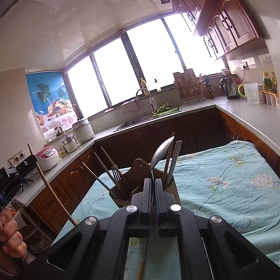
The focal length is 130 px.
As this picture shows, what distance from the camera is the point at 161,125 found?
125.3 cm

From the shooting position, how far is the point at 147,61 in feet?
5.387

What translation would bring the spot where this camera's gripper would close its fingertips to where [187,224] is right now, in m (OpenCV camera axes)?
(0.013, 0.001, -0.070)

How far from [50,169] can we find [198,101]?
5.808 ft

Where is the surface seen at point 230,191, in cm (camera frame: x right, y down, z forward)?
(24.3, 13.6, 27.9)

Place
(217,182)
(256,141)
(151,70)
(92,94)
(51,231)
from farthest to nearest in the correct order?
(92,94) > (151,70) > (51,231) > (256,141) > (217,182)

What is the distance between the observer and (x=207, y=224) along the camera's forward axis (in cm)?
5.8

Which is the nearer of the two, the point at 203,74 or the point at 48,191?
the point at 48,191

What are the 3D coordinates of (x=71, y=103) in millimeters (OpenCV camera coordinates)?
(-1186, -633, 2026)

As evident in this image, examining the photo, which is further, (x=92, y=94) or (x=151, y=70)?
(x=92, y=94)

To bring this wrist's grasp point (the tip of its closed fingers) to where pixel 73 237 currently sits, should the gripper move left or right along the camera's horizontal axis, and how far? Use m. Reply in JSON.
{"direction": "left", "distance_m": 0.048}

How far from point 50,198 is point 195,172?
3.493 ft

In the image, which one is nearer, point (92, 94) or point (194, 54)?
point (194, 54)

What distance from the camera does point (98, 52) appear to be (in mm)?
1695

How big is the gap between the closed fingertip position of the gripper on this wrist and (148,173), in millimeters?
148

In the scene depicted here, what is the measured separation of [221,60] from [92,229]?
217.1 cm

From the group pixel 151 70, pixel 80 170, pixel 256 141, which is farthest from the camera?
pixel 151 70

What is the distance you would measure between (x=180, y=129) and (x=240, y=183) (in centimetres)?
97.3

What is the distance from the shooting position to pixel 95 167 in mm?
1469

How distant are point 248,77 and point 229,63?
1.795ft

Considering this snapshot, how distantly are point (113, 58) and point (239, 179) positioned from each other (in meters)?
2.079

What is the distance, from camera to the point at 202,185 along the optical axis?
13.73 inches

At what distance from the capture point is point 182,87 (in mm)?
1424

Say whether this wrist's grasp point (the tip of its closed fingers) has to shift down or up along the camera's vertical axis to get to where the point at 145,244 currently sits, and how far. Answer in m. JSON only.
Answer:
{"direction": "down", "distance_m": 0.199}

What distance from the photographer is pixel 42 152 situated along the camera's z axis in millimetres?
1074

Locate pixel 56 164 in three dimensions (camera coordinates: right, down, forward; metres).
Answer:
(-0.877, 0.239, 1.179)

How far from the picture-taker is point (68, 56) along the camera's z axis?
1561 mm
